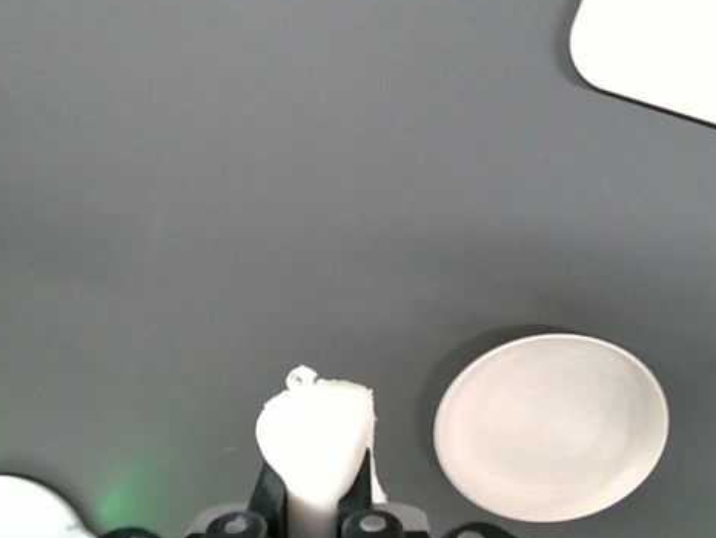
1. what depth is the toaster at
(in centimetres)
no toaster in view
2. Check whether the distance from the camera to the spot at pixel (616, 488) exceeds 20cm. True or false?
true
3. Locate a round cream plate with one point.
(553, 425)
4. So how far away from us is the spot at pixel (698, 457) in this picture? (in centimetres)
53.5
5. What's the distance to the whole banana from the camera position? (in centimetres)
can't see any whole banana
